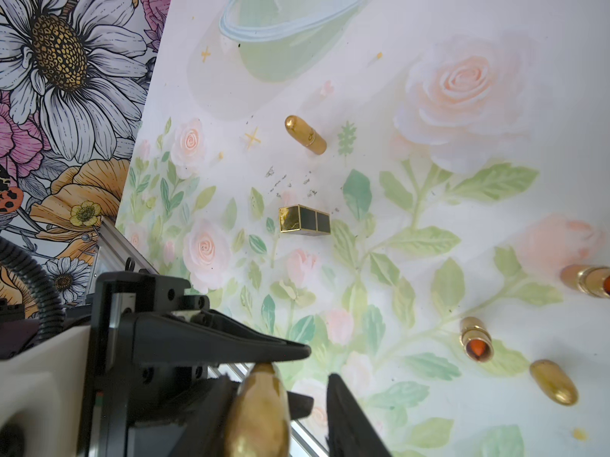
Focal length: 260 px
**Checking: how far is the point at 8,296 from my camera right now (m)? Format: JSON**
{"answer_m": 0.465}

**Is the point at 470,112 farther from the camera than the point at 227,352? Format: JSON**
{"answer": true}

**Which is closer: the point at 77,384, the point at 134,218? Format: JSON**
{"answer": "point at 77,384"}

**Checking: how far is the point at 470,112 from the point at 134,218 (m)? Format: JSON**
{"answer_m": 0.575}

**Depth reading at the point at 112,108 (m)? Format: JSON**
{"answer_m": 0.507}

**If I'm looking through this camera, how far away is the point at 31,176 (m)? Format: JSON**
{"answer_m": 0.437}

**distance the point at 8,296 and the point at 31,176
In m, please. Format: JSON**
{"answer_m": 0.248}

